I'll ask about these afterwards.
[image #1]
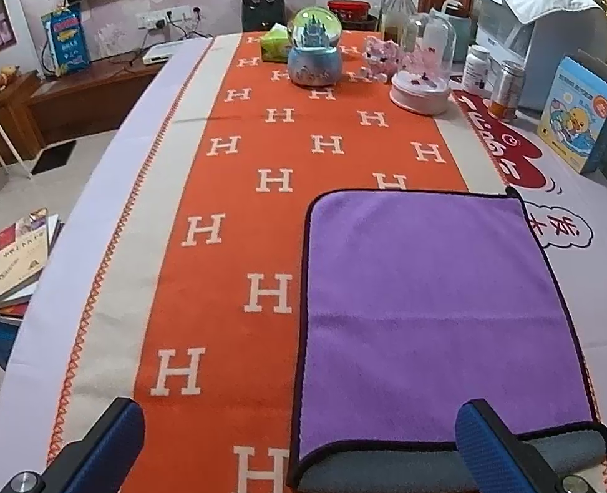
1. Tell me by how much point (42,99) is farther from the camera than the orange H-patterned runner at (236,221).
It's 136.2 centimeters deeper.
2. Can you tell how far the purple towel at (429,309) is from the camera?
Estimated at 35.2 centimeters.
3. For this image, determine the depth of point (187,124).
The depth is 59.5 centimeters.
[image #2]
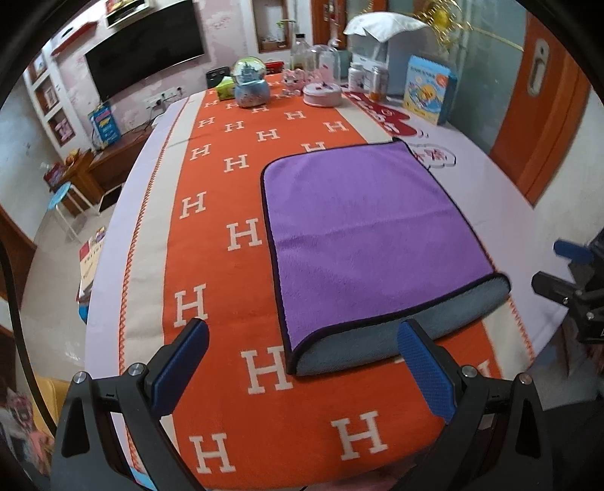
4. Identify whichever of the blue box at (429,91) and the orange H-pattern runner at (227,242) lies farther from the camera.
My answer is the blue box.
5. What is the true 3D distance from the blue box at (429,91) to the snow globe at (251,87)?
Roughly 47.1 centimeters in a straight line.
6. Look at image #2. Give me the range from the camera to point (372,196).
About 31.8 centimeters from the camera.
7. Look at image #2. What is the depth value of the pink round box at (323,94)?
The pink round box at (323,94) sits about 48.4 centimeters away.
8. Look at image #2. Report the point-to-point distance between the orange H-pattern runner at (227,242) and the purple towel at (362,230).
About 17.7 centimeters.
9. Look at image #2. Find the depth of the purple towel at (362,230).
It's 28.6 centimeters away.
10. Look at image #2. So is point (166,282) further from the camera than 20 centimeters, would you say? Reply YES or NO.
YES
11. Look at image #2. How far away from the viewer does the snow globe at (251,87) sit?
The snow globe at (251,87) sits about 49.5 centimeters away.
